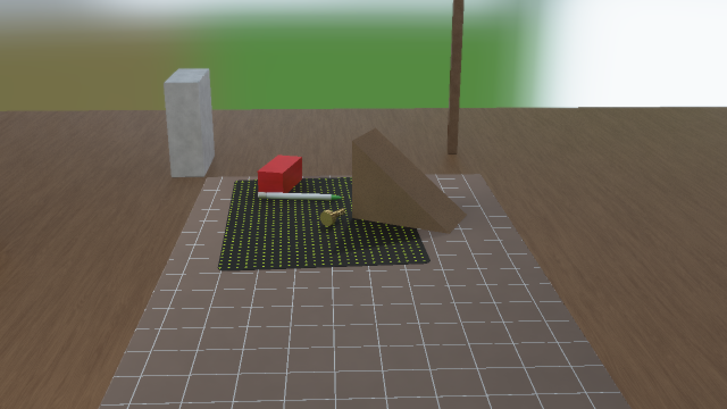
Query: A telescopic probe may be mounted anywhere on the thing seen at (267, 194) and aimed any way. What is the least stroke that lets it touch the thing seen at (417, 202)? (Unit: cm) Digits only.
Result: 4.6
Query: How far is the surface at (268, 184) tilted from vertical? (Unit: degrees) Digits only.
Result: 0
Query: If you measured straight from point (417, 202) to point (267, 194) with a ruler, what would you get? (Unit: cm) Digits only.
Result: 27.5
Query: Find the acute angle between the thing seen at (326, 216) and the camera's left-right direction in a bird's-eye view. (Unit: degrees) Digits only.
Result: 54
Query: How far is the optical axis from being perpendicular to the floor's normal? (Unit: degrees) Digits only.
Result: 20
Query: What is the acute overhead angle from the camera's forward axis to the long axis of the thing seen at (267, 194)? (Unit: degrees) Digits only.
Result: 85
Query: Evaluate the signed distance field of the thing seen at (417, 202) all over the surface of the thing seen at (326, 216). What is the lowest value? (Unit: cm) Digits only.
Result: 1.1
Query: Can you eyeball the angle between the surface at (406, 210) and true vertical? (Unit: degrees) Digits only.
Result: 0
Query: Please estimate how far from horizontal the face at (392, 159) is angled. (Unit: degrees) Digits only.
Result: 38
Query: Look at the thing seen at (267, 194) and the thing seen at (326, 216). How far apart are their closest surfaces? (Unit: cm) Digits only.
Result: 7.9
